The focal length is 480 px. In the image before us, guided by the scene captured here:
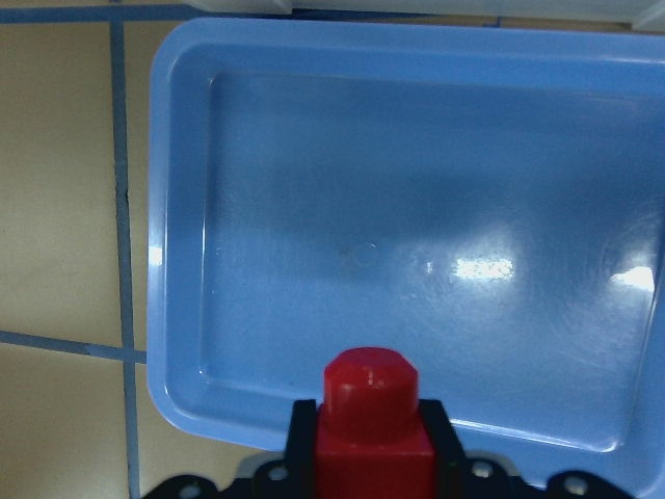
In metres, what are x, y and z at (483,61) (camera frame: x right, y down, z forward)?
(0.076, -0.097, 0.249)

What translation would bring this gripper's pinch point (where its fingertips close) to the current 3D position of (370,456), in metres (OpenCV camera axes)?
(-0.004, -0.007, -0.042)

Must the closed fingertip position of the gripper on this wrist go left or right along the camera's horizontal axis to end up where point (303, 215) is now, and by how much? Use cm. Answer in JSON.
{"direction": "left", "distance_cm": 3.3}

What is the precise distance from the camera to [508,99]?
0.277 meters

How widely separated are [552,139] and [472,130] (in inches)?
1.78

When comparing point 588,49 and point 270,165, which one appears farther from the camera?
point 270,165

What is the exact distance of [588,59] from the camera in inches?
9.29

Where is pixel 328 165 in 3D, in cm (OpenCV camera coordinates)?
(-0.5, -5.3, 30.4)

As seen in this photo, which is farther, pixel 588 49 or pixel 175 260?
pixel 175 260

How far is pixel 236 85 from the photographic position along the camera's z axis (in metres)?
0.307

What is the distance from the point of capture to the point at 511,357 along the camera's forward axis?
0.302 m

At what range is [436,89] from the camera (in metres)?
0.284

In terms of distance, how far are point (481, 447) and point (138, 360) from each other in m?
0.251

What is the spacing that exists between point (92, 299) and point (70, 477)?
159mm

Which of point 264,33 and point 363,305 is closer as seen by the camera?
point 264,33

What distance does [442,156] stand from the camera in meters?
0.289

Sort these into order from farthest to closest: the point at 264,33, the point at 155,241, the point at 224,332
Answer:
the point at 224,332 > the point at 155,241 > the point at 264,33

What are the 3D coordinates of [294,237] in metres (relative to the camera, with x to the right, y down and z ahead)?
(-0.028, -0.008, 0.316)

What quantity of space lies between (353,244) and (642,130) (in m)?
0.176

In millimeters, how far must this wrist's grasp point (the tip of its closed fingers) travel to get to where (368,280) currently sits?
156

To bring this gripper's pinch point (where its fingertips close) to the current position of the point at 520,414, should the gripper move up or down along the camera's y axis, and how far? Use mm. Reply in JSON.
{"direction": "down", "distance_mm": 47}

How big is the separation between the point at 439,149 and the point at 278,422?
0.677ft

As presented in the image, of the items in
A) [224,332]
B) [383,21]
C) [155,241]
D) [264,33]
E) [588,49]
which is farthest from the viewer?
[224,332]

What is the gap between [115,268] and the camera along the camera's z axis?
35.0cm

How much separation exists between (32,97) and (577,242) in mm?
375

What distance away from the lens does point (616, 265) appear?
0.920 ft

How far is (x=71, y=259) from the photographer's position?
356 millimetres
